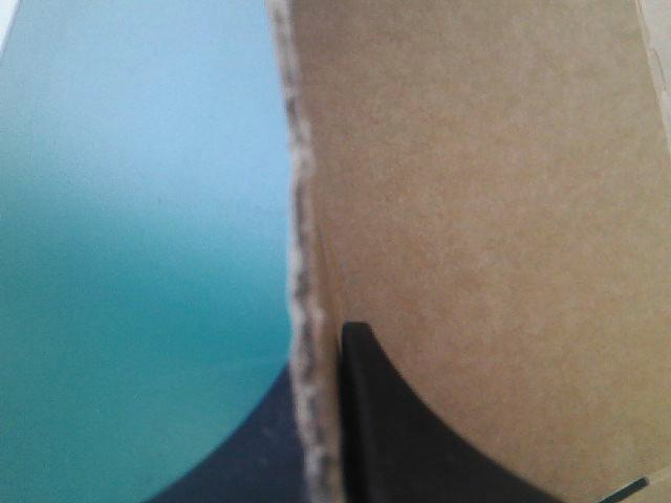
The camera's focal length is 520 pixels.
Depth reading at point 420,413?
(a) 6.8 in (b) 1.4 in (c) 3.1 in
c
I want to know how far point 401,399 is from the camera.
(a) 0.8 in (b) 0.4 in (c) 1.6 in (d) 3.3 in
d
depth of point 380,401
(a) 5.5 in (b) 3.3 in
b
how much further back is point 376,352 compared to point 409,480
(a) 1.5 in (b) 2.5 in
a
